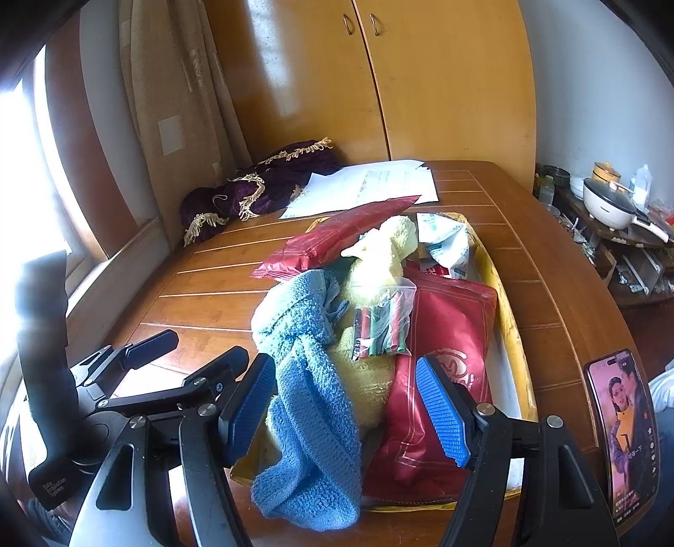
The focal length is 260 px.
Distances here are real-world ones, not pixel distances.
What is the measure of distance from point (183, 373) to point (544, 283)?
1.376 feet

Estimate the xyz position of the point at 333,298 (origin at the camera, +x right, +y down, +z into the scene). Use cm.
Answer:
(-0.7, 0.6, 18.9)

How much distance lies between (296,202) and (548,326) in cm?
49.8

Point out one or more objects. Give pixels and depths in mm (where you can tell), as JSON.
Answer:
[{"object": "blue towel", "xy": [312, 379], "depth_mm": 135}, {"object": "large red pouch", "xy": [447, 337], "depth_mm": 165}, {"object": "long red packet", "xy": [337, 240], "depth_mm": 204}, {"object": "phone", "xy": [624, 429]}, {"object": "pale yellow towel", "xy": [379, 269], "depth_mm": 186}, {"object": "shallow yellow tray", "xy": [512, 333], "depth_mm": 163}]

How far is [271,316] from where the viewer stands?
161mm

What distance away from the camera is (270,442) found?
5.78 inches

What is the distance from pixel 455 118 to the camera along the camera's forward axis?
507 mm

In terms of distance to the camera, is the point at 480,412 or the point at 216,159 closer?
the point at 480,412

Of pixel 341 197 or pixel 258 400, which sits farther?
pixel 341 197

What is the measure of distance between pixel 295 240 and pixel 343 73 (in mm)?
563

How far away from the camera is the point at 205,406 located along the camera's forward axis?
2.83 inches

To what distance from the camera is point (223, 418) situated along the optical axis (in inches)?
2.67

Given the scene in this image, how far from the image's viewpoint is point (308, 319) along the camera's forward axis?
0.515 feet

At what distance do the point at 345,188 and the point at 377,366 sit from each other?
0.445 meters

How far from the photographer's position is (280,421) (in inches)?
5.24

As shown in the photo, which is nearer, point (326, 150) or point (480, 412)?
point (480, 412)

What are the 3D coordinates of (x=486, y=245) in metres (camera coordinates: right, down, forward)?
(0.185, -0.058, 0.296)

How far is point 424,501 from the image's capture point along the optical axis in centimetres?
9.4
